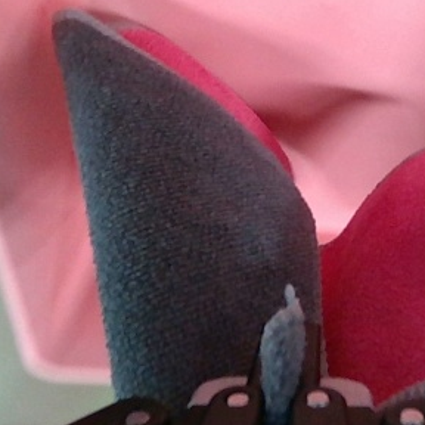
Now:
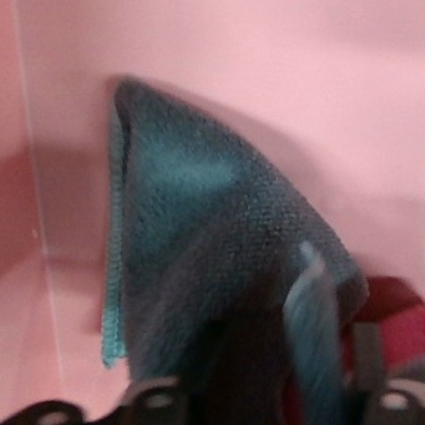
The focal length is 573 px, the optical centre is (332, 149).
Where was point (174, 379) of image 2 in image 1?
on the gripper
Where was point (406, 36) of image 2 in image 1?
out of view
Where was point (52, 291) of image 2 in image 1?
hidden
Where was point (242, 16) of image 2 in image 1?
out of view
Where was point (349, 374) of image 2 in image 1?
on the gripper
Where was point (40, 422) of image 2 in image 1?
on the gripper
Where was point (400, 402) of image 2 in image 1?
on the gripper
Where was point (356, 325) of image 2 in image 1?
on the gripper
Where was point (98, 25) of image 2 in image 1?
out of view
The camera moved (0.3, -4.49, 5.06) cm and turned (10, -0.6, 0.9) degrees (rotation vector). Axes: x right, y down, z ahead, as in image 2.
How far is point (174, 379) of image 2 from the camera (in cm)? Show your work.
Same point in image 1: it moves with the camera, so can't triangulate
Estimated depth ≈ 12.6 cm
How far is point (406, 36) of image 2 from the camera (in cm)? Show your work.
Same point in image 1: out of view, so can't triangulate
Estimated depth ≈ 18.6 cm
